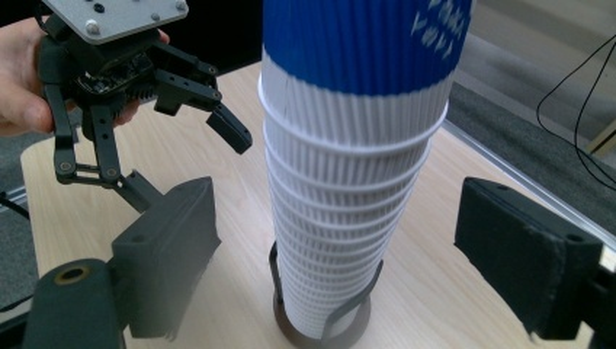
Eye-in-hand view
Find the depth of the point at <411, 42>. I need it in cm. Answer in a sentence.
From the viewpoint of this photo, the point at <411, 42> is 9.0cm away.
Give me the range from the camera to the point at <167, 223>. I need it in cm. Answer in a sentence.
Judging by eye, the point at <167, 223> is 6.8cm from the camera.
How far away from the viewer does the point at <597, 80> sit in cm? Answer in a sentence.
Along the camera's viewing axis, the point at <597, 80> is 124.4cm out.
Which of these two is further from the camera: the point at <387, 47>, the point at <114, 181>? Answer in a sentence.
Given the point at <387, 47> and the point at <114, 181>, the farther one from the lens is the point at <114, 181>.
What's the camera depth reading for the point at <384, 130> in cm? Answer in a sentence.
The point at <384, 130> appears at a camera distance of 11.0cm.
The point at <35, 35> — depth in cm? Answer in a sentence.
The camera's distance to the point at <35, 35> comes out to 19.1cm.
